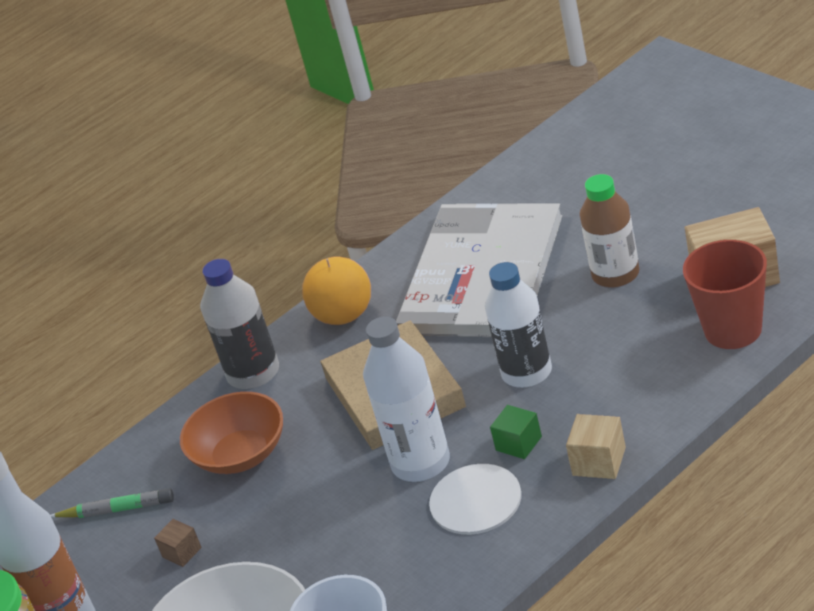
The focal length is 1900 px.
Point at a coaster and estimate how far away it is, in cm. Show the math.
Pixel: (475, 499)
Edges: (431, 510), (519, 488)
Apparent size = √((519 − 431)² + (510 − 488)²) = 91 px
Actual size ≈ 8.8 cm
Distance from the camera = focal length × actual size / apparent size = 1900 × 8.8 / 91 = 183.7 cm
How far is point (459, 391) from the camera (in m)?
1.938
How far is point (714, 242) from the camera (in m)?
1.935
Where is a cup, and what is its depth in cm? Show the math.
Pixel: (727, 291)
Edges: (724, 239), (724, 348)
Apparent size = 348 − 239 = 109 px
Actual size ≈ 11.1 cm
Distance from the camera = focal length × actual size / apparent size = 1900 × 11.1 / 109 = 193.5 cm
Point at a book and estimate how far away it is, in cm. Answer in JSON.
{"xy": [468, 260], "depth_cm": 211.0}
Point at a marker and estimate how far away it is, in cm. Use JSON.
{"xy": [118, 504], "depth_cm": 193.6}
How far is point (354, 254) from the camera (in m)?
3.041
